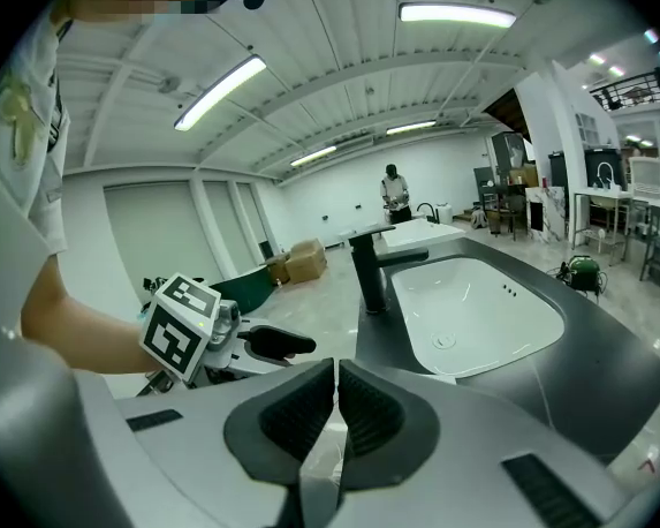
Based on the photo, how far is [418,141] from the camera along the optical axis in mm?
4015

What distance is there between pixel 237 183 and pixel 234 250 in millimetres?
1703

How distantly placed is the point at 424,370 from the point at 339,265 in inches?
143.79

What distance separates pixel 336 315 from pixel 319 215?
12.351 feet

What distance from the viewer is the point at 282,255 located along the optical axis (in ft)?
12.556

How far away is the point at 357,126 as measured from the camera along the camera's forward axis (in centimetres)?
321.2

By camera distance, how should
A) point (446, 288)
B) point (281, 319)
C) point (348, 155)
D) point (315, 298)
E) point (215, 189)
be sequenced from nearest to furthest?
point (446, 288) < point (281, 319) < point (315, 298) < point (215, 189) < point (348, 155)

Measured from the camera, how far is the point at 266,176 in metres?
4.438

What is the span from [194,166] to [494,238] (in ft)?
18.319

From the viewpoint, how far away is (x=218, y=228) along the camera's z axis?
3.124m

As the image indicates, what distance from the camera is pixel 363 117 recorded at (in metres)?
3.114

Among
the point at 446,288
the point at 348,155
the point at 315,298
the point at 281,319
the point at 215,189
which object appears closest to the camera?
the point at 446,288

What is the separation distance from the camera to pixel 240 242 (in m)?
3.769

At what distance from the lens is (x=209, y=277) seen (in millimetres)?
2972

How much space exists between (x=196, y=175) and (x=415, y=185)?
204.33 inches

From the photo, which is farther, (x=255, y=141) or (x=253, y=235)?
(x=253, y=235)

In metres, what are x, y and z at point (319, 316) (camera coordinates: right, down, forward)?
(-0.133, 0.661, 2.142)

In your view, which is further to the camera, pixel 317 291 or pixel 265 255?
pixel 265 255

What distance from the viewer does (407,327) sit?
11.79 inches

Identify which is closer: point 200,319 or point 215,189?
point 200,319

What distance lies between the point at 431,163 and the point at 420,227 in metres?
3.482

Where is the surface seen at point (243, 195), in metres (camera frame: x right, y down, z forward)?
(-2.140, -1.712, 3.981)

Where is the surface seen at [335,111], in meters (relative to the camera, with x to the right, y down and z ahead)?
(0.086, -2.877, 2.722)
